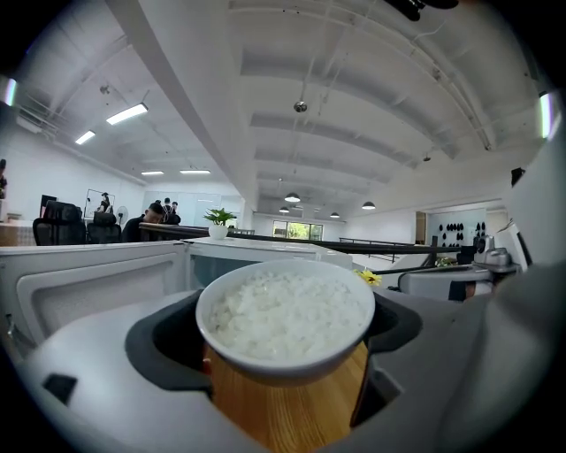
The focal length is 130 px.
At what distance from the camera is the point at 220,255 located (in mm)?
312

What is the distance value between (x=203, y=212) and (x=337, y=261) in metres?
5.097

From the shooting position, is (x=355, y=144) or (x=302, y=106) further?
(x=355, y=144)

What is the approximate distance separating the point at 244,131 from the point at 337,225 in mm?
5416

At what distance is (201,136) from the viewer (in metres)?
1.345

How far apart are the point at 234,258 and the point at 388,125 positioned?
156.11 inches

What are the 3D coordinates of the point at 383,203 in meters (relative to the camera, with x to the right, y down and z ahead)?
(4.155, -0.964, 4.745)

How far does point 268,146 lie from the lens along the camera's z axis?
364.9cm

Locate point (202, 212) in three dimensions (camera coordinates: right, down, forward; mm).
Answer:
(-2890, -519, 4385)

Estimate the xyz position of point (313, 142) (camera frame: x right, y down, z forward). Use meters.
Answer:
(0.851, -2.366, 3.335)

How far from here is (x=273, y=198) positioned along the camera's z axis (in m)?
6.104

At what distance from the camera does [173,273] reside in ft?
0.804

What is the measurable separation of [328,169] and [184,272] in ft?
15.989

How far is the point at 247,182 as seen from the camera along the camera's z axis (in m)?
3.777

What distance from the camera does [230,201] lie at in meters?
4.819

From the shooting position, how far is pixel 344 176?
460.4cm

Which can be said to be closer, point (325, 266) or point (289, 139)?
point (325, 266)

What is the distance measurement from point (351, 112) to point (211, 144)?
9.219 feet

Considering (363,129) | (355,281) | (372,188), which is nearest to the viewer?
(355,281)

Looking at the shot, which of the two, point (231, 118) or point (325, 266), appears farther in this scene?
point (231, 118)

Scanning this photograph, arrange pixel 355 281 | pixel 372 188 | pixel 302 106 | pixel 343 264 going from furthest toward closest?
pixel 372 188 → pixel 302 106 → pixel 343 264 → pixel 355 281

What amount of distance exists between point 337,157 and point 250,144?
2705 mm

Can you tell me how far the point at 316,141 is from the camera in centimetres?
323.8
